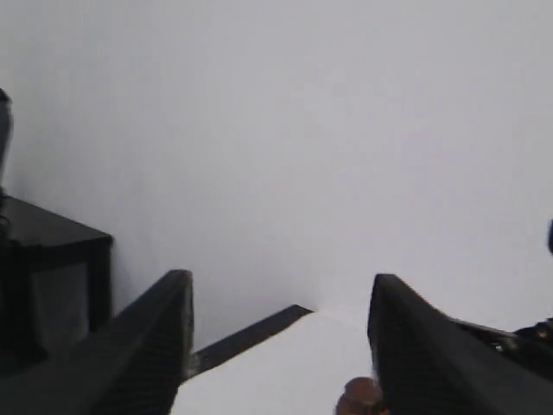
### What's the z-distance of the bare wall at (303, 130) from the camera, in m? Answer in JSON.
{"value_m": 0.872}

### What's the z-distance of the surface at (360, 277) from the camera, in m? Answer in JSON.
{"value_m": 0.841}

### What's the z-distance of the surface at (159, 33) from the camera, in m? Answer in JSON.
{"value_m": 1.104}

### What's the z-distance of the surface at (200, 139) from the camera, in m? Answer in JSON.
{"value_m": 1.065}

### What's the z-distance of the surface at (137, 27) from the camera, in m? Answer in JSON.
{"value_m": 1.156}

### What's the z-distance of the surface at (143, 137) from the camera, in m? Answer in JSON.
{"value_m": 1.207}

